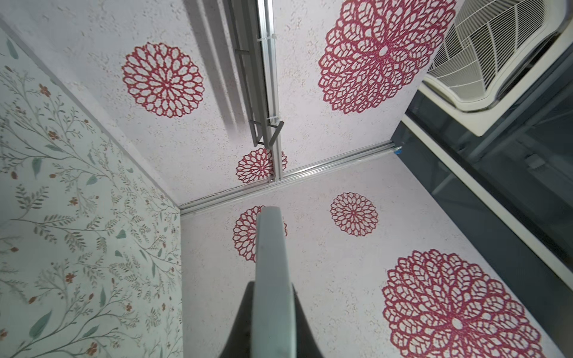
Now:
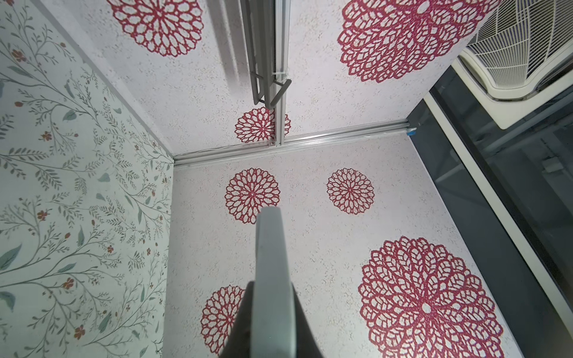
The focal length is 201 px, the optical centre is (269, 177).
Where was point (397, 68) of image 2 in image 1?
[372, 99]
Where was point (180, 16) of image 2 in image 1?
[184, 84]
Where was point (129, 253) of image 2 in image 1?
[146, 310]
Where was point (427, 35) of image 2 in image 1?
[392, 70]
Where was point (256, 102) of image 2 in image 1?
[255, 144]
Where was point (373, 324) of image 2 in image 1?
[407, 352]
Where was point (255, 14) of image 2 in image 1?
[251, 75]
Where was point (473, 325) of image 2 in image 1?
[509, 334]
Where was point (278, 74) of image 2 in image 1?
[271, 118]
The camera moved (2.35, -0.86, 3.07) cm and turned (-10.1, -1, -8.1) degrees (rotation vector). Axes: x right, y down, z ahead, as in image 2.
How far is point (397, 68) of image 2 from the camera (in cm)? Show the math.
Same point in image 1: (372, 99)
Lens distortion: small, but non-square pixels can throw off triangulation
Depth by eye ~ 59.1 cm
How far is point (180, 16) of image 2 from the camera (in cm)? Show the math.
Same point in image 1: (184, 84)
Lens distortion: small, but non-square pixels can throw off triangulation
Depth by eye ~ 41.3 cm
